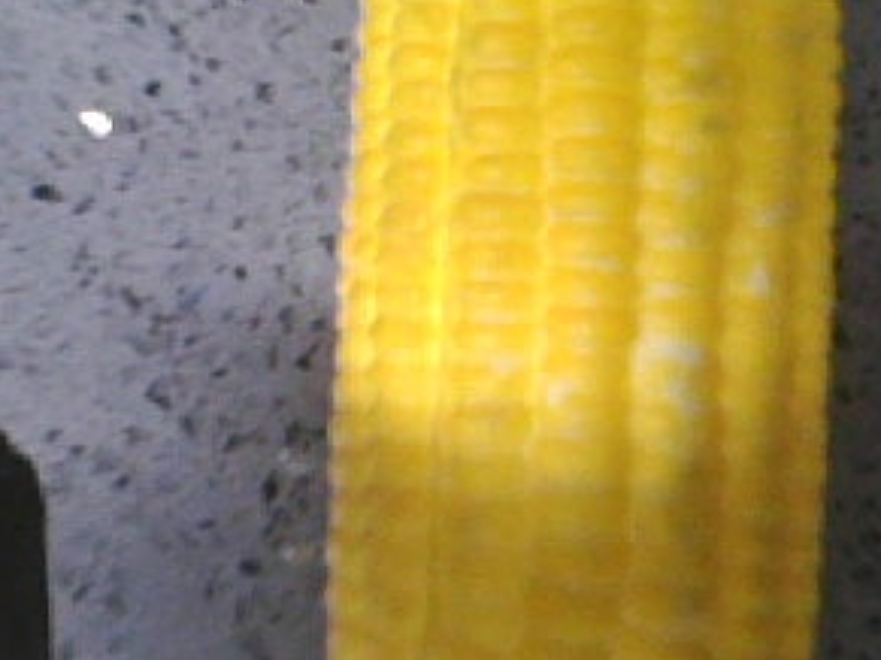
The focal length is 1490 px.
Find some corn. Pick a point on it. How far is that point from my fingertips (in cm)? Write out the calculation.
Where the fingertips would meet: pixel (528, 528), depth: about 11.7 cm
Corn: pixel (576, 434), depth: about 12.7 cm
Forward = object depth - fingertip depth = 12.7 - 11.7 = 1.0 cm
Right of the fingertips: about 0.4 cm
Down from the fingertips: about -0.5 cm
Distance = sqrt(forward^2 + right^2 + down^2) = sqrt(1.0^2 + 0.4^2 + (-0.5)^2) = 1.2 cm
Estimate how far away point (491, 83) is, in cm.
13.4
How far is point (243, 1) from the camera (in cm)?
18.2
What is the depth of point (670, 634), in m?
0.125
